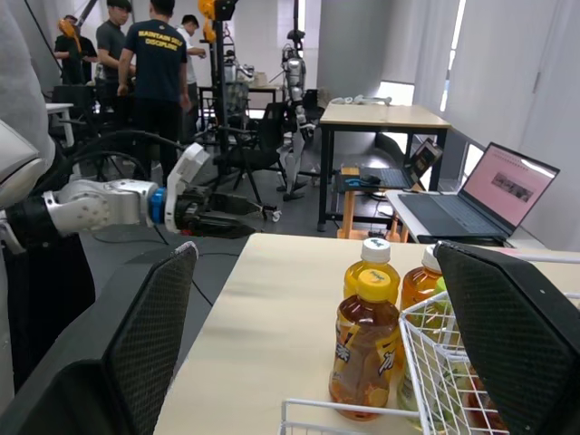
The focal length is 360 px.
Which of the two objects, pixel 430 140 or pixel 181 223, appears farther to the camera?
pixel 430 140

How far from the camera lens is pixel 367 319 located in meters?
0.322

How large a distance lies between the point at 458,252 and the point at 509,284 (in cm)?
2.2

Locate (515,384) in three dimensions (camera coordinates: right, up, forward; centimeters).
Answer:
(4.5, -3.3, 7.1)

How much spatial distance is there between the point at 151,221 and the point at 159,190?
4.0 centimetres

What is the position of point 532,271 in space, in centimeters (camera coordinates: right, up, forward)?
(5.1, -1.1, 7.4)

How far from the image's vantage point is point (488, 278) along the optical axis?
0.079 metres

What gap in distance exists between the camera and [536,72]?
3.770ft

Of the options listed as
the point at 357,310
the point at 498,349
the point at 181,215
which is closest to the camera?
the point at 498,349

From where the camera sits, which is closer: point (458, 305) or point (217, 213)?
point (458, 305)

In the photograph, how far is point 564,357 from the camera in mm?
59

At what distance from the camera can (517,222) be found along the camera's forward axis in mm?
987

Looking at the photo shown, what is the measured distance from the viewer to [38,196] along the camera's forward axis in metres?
0.421

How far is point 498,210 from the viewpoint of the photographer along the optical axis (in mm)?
1056

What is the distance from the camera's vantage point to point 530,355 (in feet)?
0.216

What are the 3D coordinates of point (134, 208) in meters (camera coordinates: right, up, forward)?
(-0.195, 0.013, 0.440)

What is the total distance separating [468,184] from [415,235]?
36.5cm

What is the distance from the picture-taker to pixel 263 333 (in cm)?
47.3

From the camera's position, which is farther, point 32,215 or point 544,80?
point 544,80

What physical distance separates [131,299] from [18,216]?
0.433 m

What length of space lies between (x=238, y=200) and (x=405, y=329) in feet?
1.018

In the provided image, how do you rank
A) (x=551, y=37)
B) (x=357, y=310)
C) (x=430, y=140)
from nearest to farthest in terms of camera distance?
(x=357, y=310) → (x=551, y=37) → (x=430, y=140)
